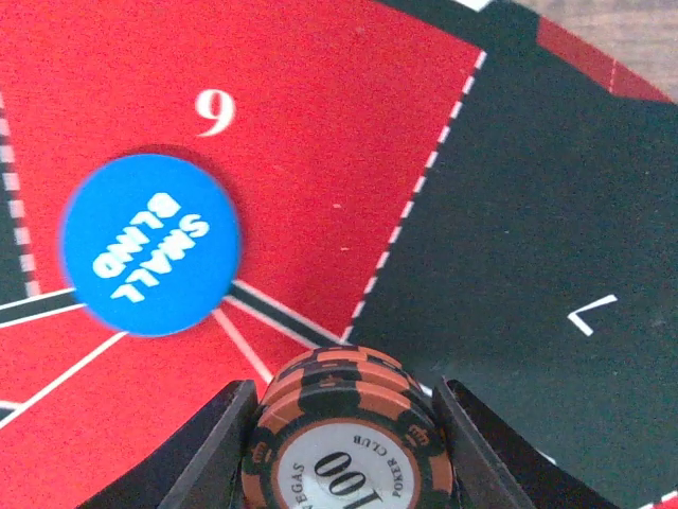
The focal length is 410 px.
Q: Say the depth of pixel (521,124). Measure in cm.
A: 11.2cm
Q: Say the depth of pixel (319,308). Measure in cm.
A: 11.3cm
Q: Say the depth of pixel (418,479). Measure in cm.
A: 7.7cm
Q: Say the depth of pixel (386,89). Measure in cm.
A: 11.2cm
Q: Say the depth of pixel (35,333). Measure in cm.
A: 11.4cm
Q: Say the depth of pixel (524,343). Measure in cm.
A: 11.4cm
